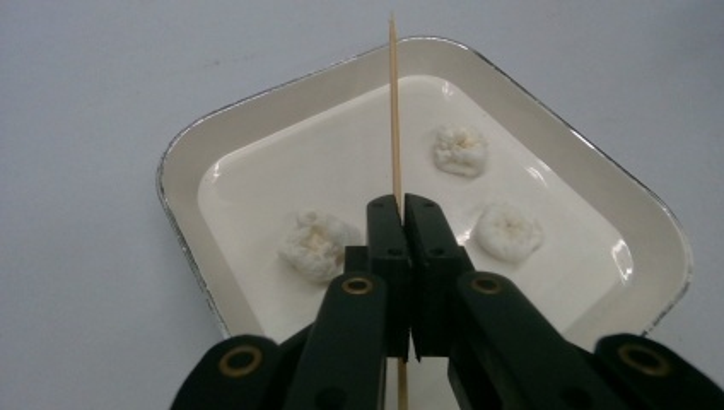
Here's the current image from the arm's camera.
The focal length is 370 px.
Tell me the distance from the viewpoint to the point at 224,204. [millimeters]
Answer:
About 145 millimeters.
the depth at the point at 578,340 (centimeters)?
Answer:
12.0 centimeters or so.
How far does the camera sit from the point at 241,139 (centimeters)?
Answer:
It's roughly 15.6 centimeters from the lens.
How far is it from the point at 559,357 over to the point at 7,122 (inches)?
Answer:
About 8.8 inches, straight-line.
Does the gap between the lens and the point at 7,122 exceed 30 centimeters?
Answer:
Nope.
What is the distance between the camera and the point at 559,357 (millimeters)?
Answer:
52 millimeters, roughly.
